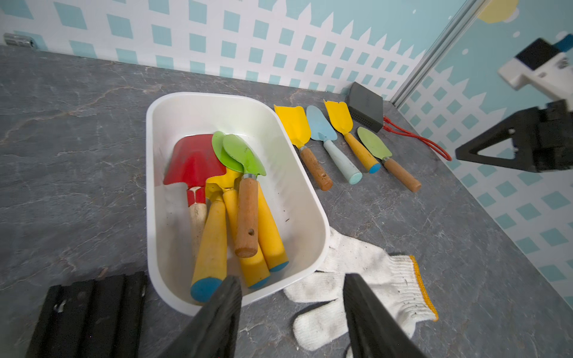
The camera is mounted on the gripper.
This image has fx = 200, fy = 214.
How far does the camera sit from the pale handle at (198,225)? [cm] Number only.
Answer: 20
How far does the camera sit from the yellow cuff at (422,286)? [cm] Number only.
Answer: 28
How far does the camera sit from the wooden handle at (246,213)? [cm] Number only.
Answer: 21
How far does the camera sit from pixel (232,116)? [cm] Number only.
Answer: 31
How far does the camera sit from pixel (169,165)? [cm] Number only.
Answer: 25
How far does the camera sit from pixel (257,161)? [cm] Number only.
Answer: 27
